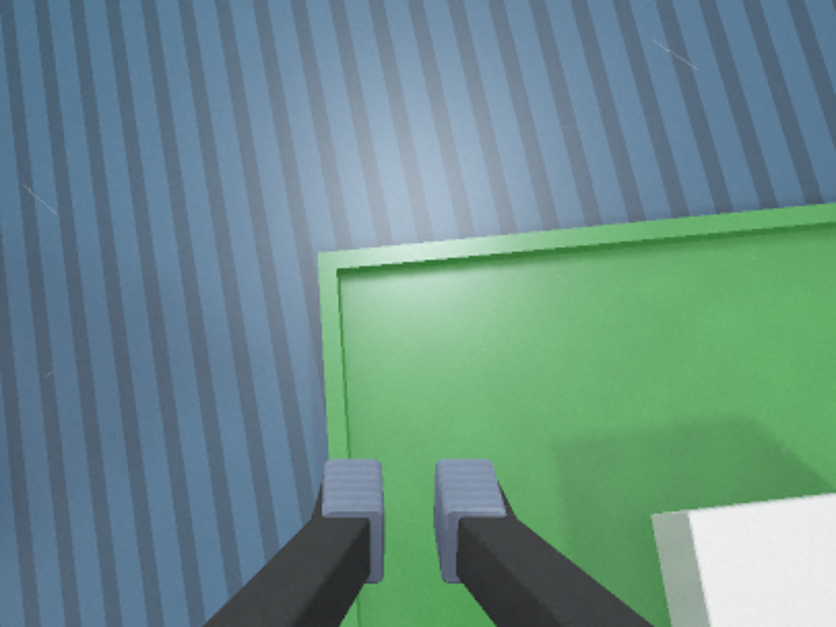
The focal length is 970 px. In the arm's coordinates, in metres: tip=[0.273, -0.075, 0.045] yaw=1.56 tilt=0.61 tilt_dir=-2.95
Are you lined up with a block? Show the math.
Block: at (822, 609)
Spot straight below the gripper: (440, 507)
Error right in the image ≈ 0.091 m
Error up in the image ≈ -0.024 m
Image right, in the arm's axes = (cos(yaw), sin(yaw)) = (cos(1.56), sin(1.56)) = (0.011, 1.000)
Image up, in the arm's axes = (-sin(yaw), cos(yaw)) = (-1.000, 0.011)
Move = error right × image right + error up × image up = 0.091 × (0.011, 1.000) + (-0.024) × (-1.000, 0.011) = (0.025, 0.091) m
Goal = tip + move = (0.273, -0.075) + (0.025, 0.091) = (0.298, 0.016) m
Distance to move = √(0.025² + 0.091²) = 0.094 m
Lined up (within 0.02 m)? 0.094 ≥ 0.02, so no
